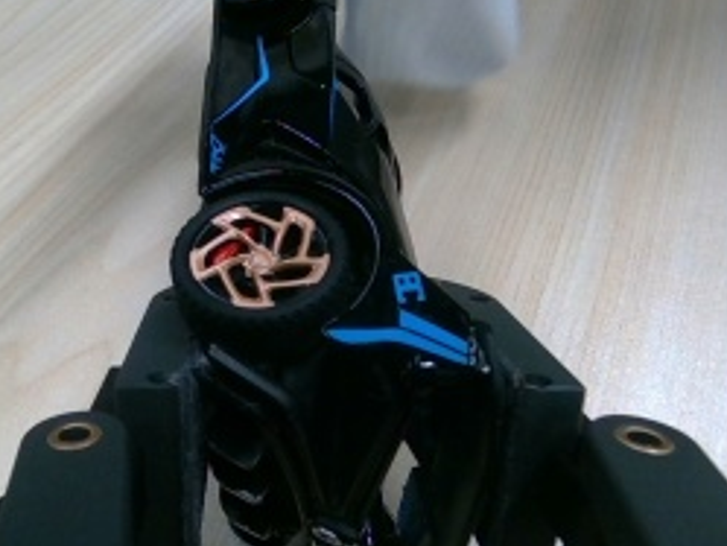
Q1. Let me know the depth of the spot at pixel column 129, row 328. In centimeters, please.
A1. About 14.8 cm.

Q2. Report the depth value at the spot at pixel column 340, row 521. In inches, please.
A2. 3.3 in, roughly.

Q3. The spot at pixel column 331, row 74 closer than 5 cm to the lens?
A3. Nope.

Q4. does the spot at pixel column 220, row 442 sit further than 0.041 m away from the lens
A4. Yep.

